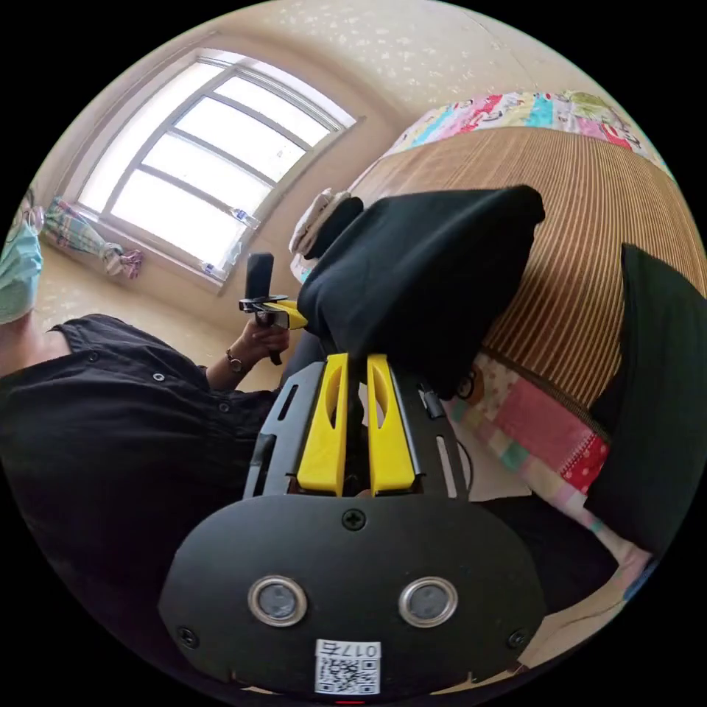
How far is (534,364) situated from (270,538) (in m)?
0.26

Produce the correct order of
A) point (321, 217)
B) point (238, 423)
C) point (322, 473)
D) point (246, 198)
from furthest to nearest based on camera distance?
point (246, 198)
point (321, 217)
point (238, 423)
point (322, 473)

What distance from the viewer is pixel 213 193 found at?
1122 millimetres

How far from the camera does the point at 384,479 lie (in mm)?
60

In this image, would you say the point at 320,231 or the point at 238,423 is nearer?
the point at 238,423

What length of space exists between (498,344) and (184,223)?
208.5 centimetres

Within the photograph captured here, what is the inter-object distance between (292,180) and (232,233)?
2.077 ft

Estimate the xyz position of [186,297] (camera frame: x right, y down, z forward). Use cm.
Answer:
(-130.2, -49.7, 131.0)

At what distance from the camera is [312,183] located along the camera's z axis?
1.24m

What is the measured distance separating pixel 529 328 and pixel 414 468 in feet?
0.78

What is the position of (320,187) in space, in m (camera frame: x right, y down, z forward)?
(-0.225, -1.337, 1.277)

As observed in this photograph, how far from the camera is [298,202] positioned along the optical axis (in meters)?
1.29

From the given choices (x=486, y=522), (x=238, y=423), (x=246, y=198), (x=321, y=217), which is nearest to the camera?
(x=486, y=522)

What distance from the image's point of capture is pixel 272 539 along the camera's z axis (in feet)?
0.12

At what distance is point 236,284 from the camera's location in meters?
1.44

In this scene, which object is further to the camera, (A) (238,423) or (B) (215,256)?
(B) (215,256)

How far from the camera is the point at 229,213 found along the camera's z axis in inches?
49.10

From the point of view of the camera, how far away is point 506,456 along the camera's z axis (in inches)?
7.25

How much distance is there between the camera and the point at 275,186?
1.24m

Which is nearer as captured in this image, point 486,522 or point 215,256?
point 486,522

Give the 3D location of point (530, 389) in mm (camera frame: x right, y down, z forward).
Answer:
(195, 32, 171)

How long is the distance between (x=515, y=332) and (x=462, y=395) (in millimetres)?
105

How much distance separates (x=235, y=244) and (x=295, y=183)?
67.4cm
